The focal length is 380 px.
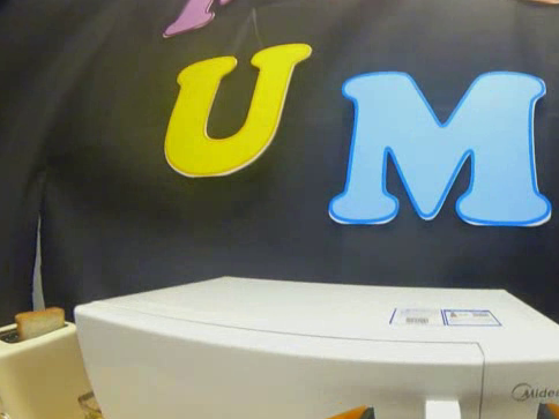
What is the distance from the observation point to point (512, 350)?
163 mm

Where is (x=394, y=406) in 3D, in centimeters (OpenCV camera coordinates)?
(5.5, 12.7, 17.9)

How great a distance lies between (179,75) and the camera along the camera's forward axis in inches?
31.53

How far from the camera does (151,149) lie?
77.0 centimetres

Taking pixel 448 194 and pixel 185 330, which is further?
pixel 448 194

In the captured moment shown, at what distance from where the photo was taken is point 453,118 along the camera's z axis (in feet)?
1.734

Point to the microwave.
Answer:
(326, 397)

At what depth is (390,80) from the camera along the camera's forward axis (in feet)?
1.927

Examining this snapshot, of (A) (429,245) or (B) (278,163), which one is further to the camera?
(B) (278,163)

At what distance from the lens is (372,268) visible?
54.3 cm

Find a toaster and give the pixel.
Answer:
(29,383)

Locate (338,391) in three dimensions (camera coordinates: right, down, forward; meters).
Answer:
(0.025, 0.117, 0.192)

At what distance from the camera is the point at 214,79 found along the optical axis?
751 mm

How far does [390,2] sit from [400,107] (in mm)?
299

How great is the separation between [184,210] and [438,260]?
46.6 cm

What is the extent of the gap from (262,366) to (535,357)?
159 millimetres

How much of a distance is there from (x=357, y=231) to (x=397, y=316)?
0.965 ft

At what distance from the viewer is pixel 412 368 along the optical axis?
7.06 inches

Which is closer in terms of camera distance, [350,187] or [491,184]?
[491,184]
